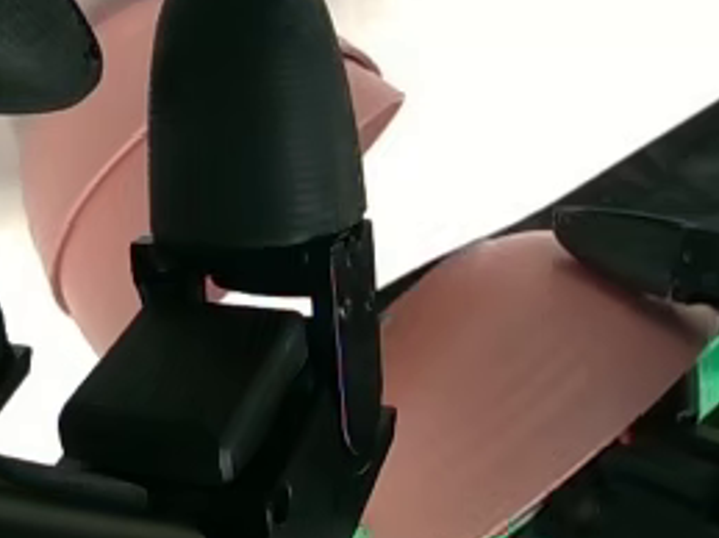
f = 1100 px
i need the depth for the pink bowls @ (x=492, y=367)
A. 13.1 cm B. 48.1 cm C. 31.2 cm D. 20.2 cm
C

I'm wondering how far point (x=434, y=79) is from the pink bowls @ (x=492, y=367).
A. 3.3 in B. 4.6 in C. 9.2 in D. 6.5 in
C

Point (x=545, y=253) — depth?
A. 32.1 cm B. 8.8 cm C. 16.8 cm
A

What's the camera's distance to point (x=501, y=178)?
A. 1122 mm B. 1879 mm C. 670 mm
C

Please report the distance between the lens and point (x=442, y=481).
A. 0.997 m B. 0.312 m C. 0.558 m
B

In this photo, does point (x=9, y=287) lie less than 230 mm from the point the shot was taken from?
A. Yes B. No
B

